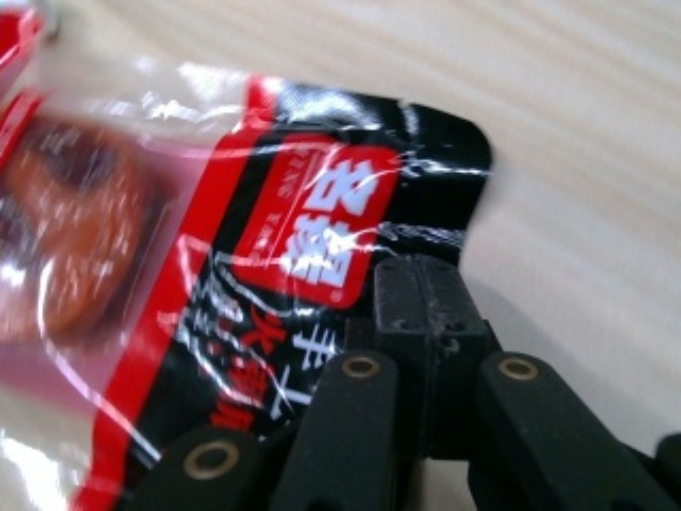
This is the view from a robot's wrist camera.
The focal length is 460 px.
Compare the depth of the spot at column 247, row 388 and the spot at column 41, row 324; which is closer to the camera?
The spot at column 247, row 388.
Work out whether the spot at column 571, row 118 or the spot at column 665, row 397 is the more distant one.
The spot at column 571, row 118.
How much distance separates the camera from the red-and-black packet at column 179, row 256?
Approx. 4.0in.
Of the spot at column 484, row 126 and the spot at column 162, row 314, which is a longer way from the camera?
The spot at column 484, row 126.
